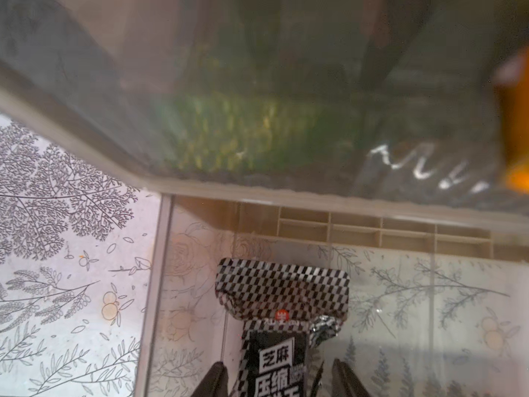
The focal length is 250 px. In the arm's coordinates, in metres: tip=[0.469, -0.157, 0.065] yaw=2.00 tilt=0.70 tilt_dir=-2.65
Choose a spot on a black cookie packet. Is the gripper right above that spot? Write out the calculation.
Black cookie packet: pixel (274, 380)
Going straight down, the gripper lands at: (284, 361)
Error right in the image ~ -0.005 m
Error up in the image ~ -0.008 m
Image right, in the arm's axes = (cos(yaw), sin(yaw)) = (cos(2.00), sin(2.00)) = (-0.416, 0.909)
Image up, in the arm's axes = (-sin(yaw), cos(yaw)) = (-0.909, -0.416)
Move = error right * image right + error up * image up = -0.005 * (-0.416, 0.909) + (-0.008) * (-0.909, -0.416) = (0.009, -0.001) m
New position = tip + move = (0.469, -0.157) + (0.009, -0.001) = (0.478, -0.158) m
Distance to move = sqrt(0.009**2 + (-0.001)**2) = 0.009 m
Lined up (within 0.02 m)? 0.009 < 0.02, so yes
